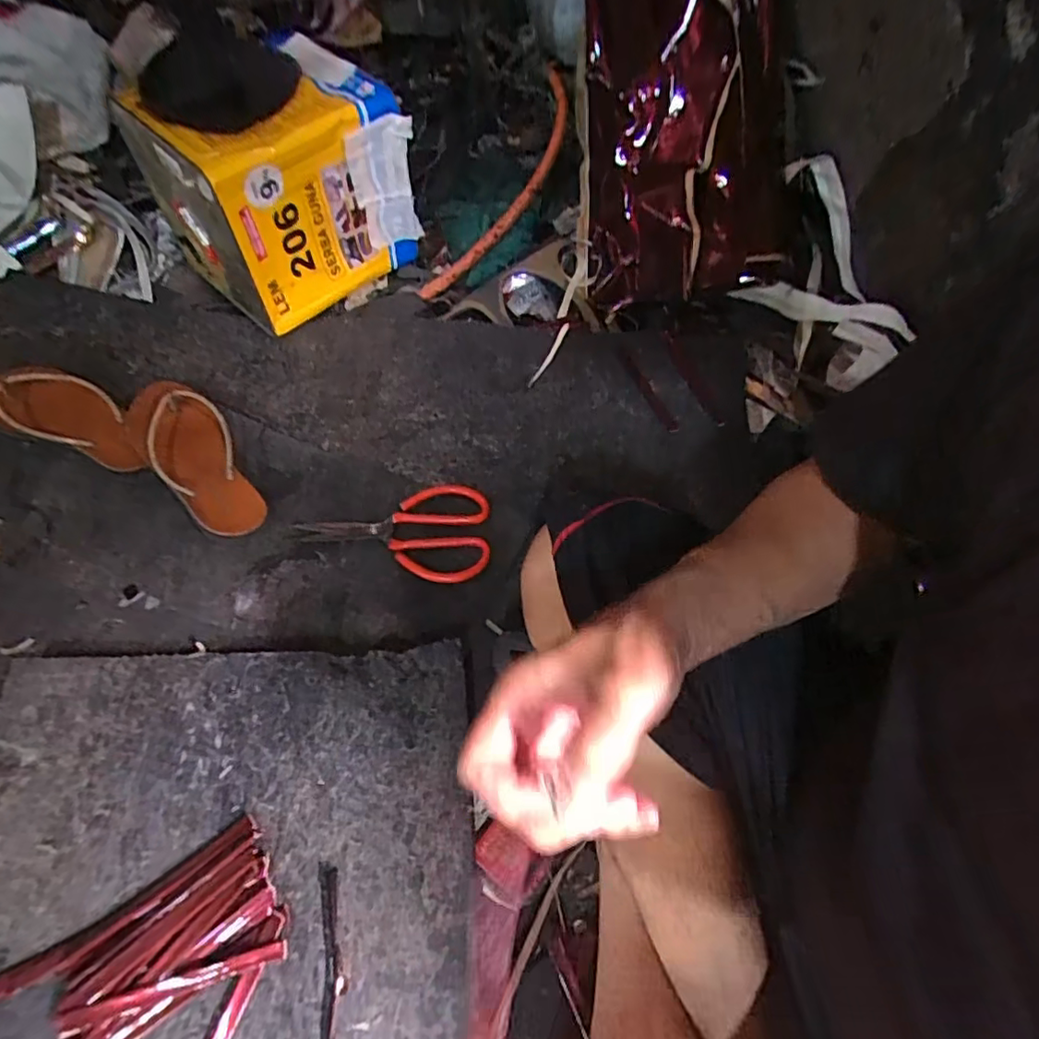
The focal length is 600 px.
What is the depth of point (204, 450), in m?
0.662
